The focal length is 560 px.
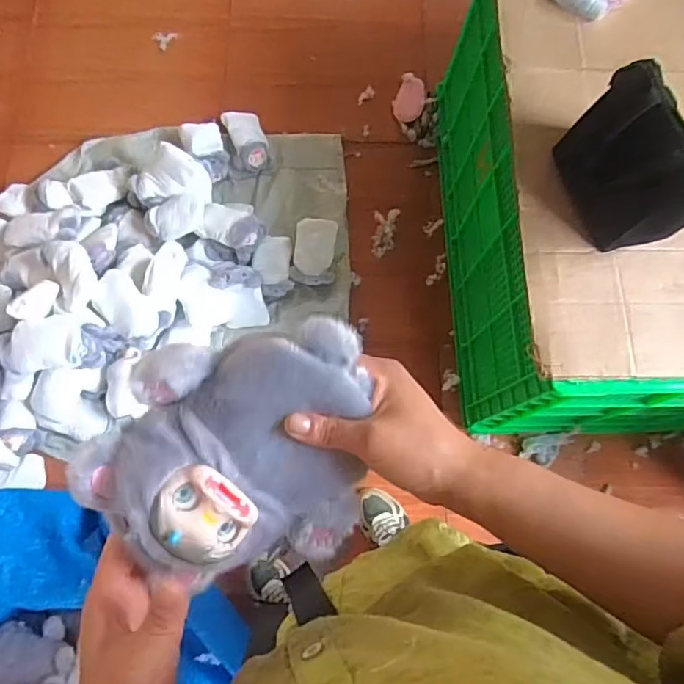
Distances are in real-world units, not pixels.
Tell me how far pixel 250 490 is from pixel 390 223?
4.244 ft

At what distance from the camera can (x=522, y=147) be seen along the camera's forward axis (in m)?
0.98

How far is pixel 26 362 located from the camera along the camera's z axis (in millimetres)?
1228

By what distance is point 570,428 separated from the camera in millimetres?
1381

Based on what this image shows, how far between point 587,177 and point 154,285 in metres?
0.93

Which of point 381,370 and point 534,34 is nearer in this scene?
point 381,370

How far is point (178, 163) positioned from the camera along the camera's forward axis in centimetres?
136.4

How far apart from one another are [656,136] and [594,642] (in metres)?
0.72

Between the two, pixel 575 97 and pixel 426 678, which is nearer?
pixel 426 678

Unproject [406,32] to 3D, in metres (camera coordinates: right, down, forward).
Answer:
(0.190, -0.923, 1.682)

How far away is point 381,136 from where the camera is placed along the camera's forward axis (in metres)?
1.61

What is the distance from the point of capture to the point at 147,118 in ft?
5.25

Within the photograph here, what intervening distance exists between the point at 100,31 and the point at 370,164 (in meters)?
0.91

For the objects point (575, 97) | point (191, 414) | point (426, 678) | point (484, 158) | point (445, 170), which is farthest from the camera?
point (445, 170)

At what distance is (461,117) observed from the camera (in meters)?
1.42

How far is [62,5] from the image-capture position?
1.65 metres

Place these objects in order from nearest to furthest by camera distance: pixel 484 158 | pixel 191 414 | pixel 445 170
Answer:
pixel 191 414 < pixel 484 158 < pixel 445 170

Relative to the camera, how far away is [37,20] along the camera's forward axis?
164.7cm

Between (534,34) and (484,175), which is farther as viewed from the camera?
(484,175)

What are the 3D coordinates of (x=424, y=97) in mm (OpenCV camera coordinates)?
(236, -702, 1624)

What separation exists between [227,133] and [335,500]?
53.53 inches

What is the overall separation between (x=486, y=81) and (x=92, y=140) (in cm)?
104.5

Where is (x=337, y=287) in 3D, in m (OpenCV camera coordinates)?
(-0.012, -0.145, 1.488)
